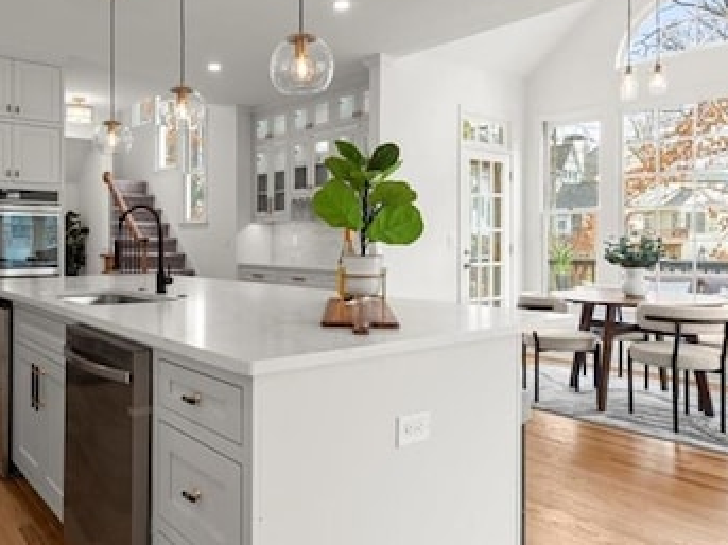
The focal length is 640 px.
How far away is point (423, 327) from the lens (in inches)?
72.6

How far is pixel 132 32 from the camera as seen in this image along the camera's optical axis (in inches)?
177

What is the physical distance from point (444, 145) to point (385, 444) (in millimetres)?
4759

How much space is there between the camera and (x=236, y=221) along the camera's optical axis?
23.7 ft

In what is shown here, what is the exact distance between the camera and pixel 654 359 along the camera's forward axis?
4.37 metres

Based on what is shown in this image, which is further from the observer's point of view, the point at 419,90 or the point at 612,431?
the point at 419,90

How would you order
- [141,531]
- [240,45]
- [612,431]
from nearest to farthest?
[141,531] → [612,431] → [240,45]

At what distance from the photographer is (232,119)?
7.20 metres

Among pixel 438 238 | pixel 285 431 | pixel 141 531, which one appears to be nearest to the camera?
pixel 285 431

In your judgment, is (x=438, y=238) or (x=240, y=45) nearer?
(x=240, y=45)

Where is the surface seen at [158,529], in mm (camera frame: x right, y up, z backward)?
(-561, -694, -1677)

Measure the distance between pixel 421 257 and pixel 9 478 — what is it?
379cm

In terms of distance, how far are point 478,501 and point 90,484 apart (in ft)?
3.85

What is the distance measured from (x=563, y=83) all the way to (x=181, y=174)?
15.2 feet

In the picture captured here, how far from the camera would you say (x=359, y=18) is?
4442 mm

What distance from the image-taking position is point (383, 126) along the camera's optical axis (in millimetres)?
5438

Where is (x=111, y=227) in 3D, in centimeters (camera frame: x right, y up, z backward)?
(-360, 63, -860)

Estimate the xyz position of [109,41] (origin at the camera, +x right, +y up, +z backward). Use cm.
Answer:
(-198, 180, -465)

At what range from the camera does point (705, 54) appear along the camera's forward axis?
5888mm

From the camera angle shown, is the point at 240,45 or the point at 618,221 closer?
the point at 240,45

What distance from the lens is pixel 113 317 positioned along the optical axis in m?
1.96

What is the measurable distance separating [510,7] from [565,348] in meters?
2.40

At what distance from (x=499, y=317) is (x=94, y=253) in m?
8.15
